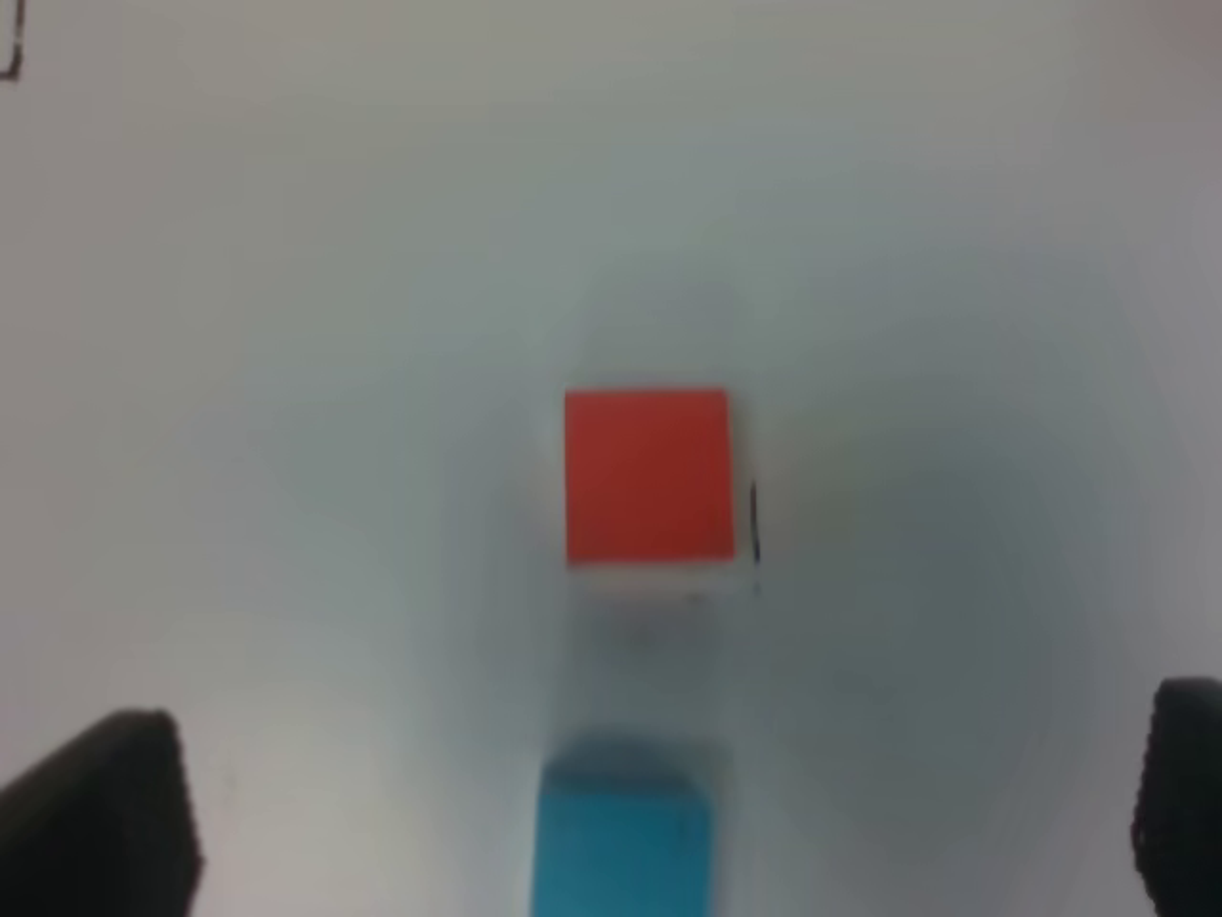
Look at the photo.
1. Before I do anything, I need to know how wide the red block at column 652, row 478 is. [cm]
3.9 cm or so.
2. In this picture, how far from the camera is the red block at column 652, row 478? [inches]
It's roughly 10.7 in from the lens.
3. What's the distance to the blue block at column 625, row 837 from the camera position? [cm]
It's 26.2 cm away.
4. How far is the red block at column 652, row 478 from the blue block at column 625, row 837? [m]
Roughly 0.081 m in a straight line.
